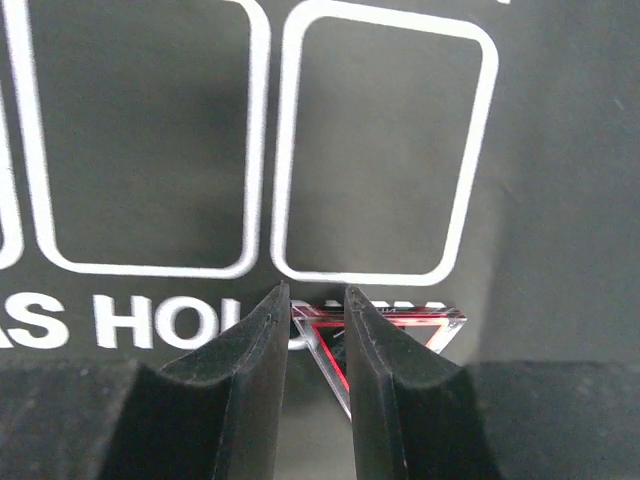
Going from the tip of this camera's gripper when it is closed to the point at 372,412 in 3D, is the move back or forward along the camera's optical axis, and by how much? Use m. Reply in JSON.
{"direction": "back", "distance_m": 0.076}

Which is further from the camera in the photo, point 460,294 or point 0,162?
point 460,294

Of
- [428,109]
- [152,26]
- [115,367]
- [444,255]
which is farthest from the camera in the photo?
[444,255]

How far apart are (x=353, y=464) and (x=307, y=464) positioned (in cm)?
2.3

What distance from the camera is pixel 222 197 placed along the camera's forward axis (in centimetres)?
13.7

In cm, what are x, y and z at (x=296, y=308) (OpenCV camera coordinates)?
(-0.9, 2.5, 15.5)

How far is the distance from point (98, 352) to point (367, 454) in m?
0.12

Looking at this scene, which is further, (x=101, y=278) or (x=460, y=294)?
(x=460, y=294)

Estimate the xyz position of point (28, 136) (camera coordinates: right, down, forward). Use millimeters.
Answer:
(-92, -34, 121)

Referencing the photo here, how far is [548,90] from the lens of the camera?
0.466ft

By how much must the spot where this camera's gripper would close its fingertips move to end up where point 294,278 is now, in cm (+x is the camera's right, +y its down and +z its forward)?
(-0.9, -0.6, 0.2)

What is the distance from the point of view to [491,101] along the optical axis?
0.14 metres

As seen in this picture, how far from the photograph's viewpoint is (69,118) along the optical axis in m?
0.12

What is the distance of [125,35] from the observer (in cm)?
11.7

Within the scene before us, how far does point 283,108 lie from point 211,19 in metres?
0.03

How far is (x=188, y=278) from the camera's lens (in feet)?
0.47

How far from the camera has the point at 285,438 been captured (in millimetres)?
177

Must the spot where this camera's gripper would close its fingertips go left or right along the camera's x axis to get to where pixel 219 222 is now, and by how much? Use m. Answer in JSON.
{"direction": "left", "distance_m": 0.034}

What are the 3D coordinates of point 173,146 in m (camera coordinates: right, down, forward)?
(-0.049, -0.032, 0.129)

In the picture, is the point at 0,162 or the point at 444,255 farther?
the point at 444,255

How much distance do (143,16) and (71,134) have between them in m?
0.04

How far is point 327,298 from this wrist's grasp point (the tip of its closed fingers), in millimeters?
8

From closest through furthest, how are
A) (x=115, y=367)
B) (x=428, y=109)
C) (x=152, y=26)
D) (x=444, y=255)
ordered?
(x=115, y=367) → (x=152, y=26) → (x=428, y=109) → (x=444, y=255)

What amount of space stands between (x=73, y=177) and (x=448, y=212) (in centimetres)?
13.3

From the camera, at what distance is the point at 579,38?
0.14 m

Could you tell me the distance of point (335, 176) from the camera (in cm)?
14.1

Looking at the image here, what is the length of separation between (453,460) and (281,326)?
82 millimetres
